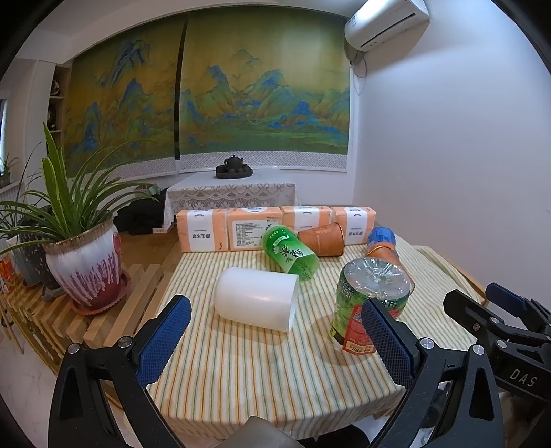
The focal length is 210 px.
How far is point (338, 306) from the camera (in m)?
0.221
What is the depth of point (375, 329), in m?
0.086
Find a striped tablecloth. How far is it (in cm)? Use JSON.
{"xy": [262, 372], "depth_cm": 19.9}
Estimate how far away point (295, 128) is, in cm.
162.6
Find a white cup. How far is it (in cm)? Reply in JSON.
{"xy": [257, 298], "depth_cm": 23.1}
